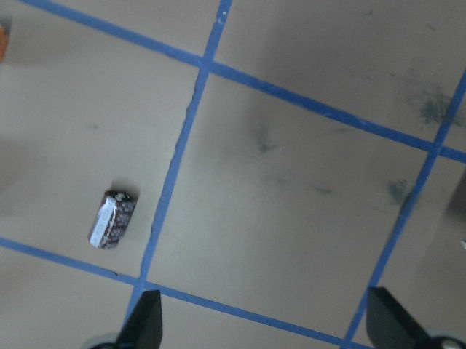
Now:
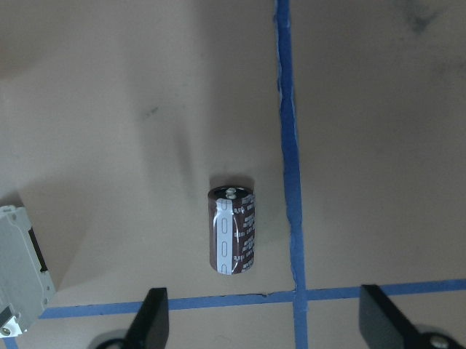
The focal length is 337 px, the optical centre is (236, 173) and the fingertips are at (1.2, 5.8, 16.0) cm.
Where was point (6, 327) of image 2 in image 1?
out of view
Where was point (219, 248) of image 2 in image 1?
[97, 227]
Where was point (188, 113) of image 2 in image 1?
[115, 137]
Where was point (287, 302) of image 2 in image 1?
[130, 284]
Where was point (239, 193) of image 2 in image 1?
[124, 198]
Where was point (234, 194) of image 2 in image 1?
[120, 198]
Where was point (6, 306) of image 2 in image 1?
out of view
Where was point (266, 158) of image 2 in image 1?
[152, 185]
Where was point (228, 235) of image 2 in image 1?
[105, 222]
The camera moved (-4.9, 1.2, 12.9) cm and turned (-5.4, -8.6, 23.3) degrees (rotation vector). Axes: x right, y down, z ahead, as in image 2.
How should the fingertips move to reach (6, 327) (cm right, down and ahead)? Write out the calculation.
In image 1: out of view, so can't triangulate
Depth ≈ 20.4 cm
Right of the camera = (x − centre x) × depth ÷ focal length = (6 − 236) × 20.4 ÷ 337 = -13.9 cm
Down from the camera = (y − centre y) × depth ÷ focal length = (327 − 173) × 20.4 ÷ 337 = 9.3 cm
From the fingertips = (right, down, depth) − fingertips = (-13.9, 9.3, 20.4) − (1.2, 5.8, 16.0) = (-15.1, 3.5, 4.4) cm
Between the fingers? no
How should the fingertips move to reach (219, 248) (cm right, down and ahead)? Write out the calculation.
In image 1: (97, 227)
Lens distortion: small
With the camera's turn undone = (97, 227) rotated by (5.4, 8.6, -23.3) degrees = (178, 232)
Parallax in x = 178 − 219 = -41 px
Pixels from centre = 178 − 236 = -58 px
Depth = (focal length × move right − pixels from centre × move ahead) ÷ parallax = (337 × (-4.9) − (-58) × 12.9) ÷ (-41) = (-1651.3 − (-748.2)) ÷ (-41) = -903.1 ÷ (-41) = 22.0 cm
Right of the camera = (x − centre x) × depth ÷ focal length = (219 − 236) × 22.0 ÷ 337 = -1.1 cm
Down from the camera = (y − centre y) × depth ÷ focal length = (248 − 173) × 22.0 ÷ 337 = 4.9 cm
From the fingertips = (right, down, depth) − fingertips = (-1.1, 4.9, 22.0) − (1.2, 5.8, 16.0) = (-2.3, -0.9, 6.0) cm
Between the fingers? no
